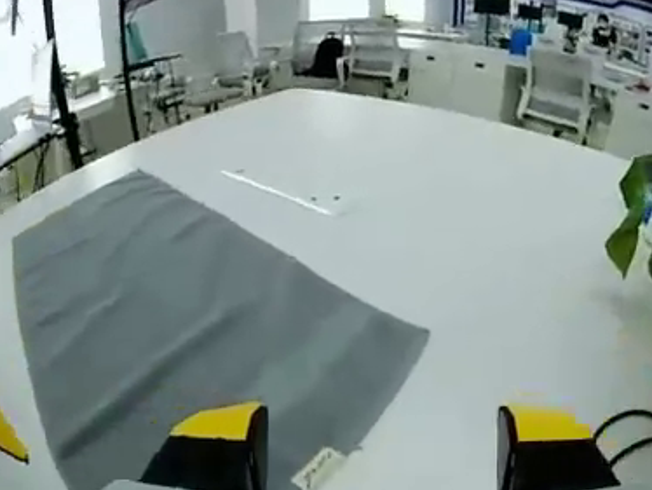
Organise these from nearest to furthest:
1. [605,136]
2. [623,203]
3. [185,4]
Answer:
[623,203] < [605,136] < [185,4]

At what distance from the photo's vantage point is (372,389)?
0.939 feet

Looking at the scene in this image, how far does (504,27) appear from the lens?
448.0cm

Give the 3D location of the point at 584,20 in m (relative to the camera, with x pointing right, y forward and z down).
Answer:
(3.792, 3.785, -3.485)

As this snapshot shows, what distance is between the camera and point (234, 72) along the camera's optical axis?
3.320 meters

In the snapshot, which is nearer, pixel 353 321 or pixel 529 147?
pixel 353 321

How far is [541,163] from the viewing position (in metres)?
0.637

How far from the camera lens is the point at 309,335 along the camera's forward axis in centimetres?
34.1

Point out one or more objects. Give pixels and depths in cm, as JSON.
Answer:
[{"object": "towel", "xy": [176, 326], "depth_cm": 36.1}, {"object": "small white tag", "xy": [318, 469], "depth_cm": 23.2}, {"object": "white strip", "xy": [272, 190], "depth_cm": 59.4}]

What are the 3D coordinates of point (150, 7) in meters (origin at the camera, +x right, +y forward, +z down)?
(-2.352, 3.624, -2.987)

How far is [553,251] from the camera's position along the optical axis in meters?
0.409

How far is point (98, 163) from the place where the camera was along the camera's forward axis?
83.9cm

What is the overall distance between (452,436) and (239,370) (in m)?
0.189

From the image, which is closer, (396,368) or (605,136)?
(396,368)

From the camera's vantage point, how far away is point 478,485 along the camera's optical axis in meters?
0.204

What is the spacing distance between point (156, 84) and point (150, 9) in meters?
2.580

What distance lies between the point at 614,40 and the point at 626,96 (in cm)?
391.6

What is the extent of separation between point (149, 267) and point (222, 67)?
354.9 centimetres
